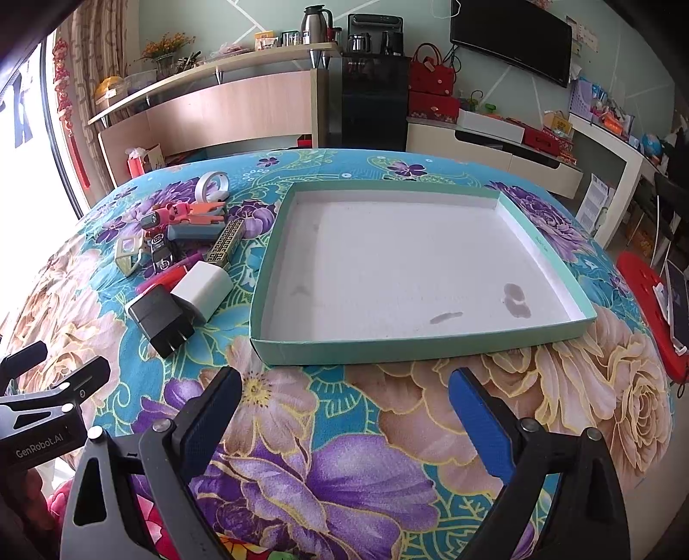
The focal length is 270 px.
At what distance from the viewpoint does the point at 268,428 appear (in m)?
0.145

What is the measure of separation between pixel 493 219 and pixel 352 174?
22.5 cm

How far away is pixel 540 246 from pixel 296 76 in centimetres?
147.0

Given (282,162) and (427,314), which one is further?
(282,162)

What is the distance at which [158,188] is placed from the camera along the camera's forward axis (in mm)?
412

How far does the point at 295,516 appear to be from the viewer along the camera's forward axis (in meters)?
0.108

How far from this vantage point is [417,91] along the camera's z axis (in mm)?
1115

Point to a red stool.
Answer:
(650, 310)

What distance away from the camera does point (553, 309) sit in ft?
0.661

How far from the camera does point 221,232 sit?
0.275 metres

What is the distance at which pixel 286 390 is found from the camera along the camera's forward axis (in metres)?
0.164

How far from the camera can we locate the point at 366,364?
0.179m

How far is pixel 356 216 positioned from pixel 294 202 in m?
0.083

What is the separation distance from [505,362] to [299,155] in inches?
18.23

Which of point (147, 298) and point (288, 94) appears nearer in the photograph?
point (147, 298)

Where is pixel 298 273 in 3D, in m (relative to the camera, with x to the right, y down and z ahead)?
(-0.041, -0.021, 0.238)

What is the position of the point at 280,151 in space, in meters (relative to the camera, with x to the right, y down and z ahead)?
(-0.126, -0.293, 0.467)

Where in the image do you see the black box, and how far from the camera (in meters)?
(159,319), 0.170 meters

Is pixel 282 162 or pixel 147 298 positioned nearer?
pixel 147 298
